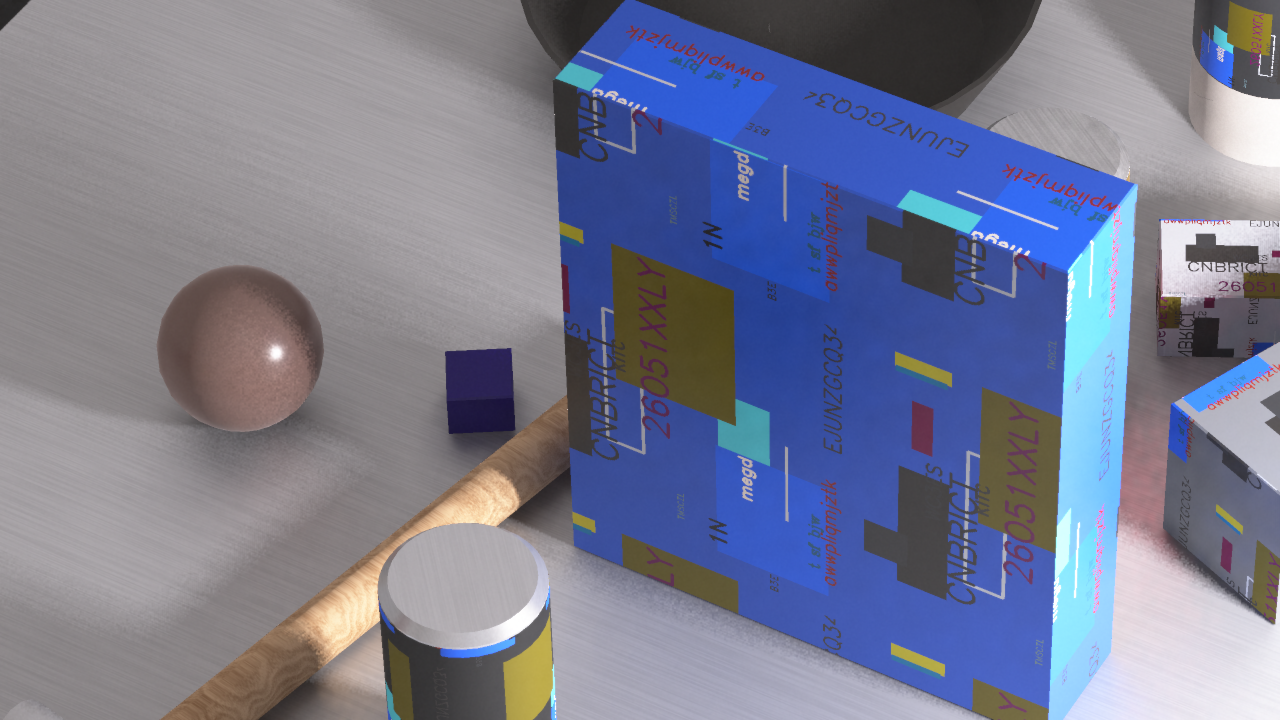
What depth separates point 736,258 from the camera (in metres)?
2.058

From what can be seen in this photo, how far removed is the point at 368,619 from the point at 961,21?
1.506 ft

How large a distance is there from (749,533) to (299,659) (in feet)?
0.619

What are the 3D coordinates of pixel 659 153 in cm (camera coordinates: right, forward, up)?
(0.7, 204.3, 7.9)

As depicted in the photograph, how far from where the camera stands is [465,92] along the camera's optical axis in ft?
7.992

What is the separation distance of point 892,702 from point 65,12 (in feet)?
1.879

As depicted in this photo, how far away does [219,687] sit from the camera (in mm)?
2143

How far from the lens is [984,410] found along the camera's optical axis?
2.038m

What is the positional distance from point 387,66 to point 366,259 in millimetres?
129

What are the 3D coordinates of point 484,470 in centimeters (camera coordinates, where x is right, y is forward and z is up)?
(-6.5, 222.7, -4.6)

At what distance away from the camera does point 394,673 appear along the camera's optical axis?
81.18 inches

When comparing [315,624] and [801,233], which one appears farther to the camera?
[315,624]

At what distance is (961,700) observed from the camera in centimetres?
215.8

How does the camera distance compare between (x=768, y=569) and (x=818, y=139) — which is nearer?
(x=818, y=139)

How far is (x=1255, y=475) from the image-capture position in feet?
7.046

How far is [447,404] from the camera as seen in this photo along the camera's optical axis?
7.432ft
